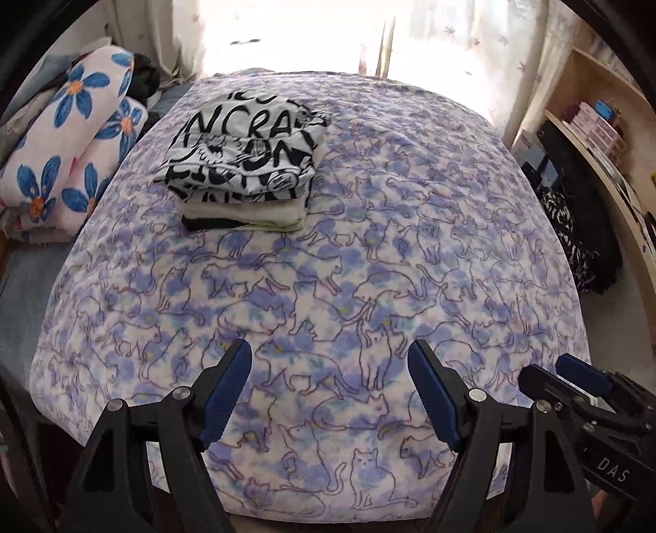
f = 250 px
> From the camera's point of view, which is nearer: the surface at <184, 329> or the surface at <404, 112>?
The surface at <184, 329>
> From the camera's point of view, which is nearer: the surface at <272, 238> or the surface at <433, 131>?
The surface at <272, 238>
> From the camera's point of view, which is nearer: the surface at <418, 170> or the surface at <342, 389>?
The surface at <342, 389>
